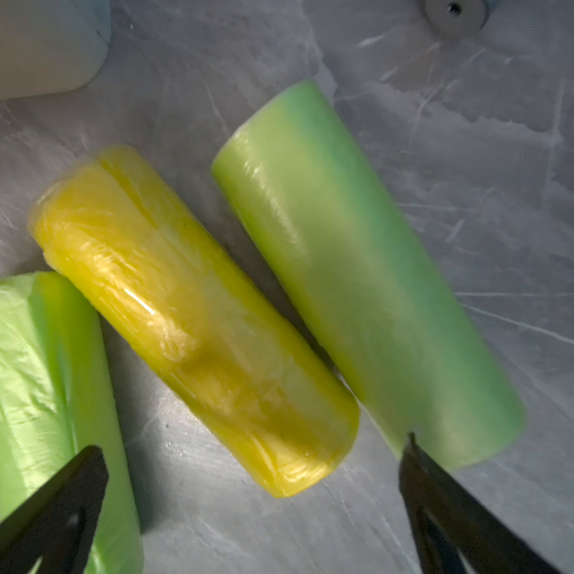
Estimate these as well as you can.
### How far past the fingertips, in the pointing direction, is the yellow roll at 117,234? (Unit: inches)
around 1.5 in

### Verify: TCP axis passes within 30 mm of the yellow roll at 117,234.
no

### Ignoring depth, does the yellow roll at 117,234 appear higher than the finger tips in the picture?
yes

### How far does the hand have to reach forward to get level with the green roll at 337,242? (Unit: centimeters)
around 3.7 cm

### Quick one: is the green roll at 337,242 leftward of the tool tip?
no

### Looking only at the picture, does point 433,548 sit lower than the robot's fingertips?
yes

